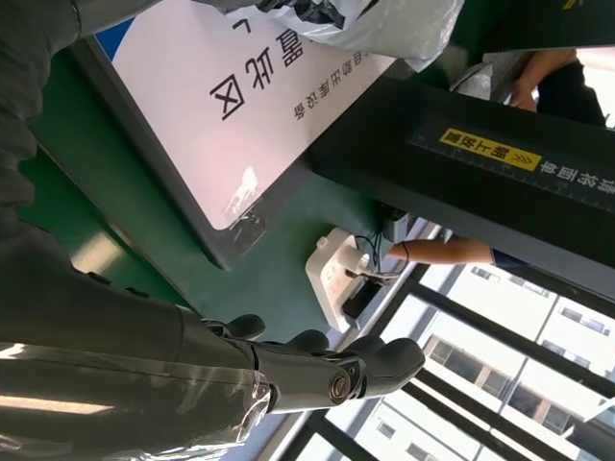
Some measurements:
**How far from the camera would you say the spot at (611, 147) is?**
365 millimeters

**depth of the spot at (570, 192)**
349 millimeters

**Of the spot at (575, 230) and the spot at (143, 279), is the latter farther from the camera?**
yes

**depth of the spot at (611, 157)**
359 millimeters

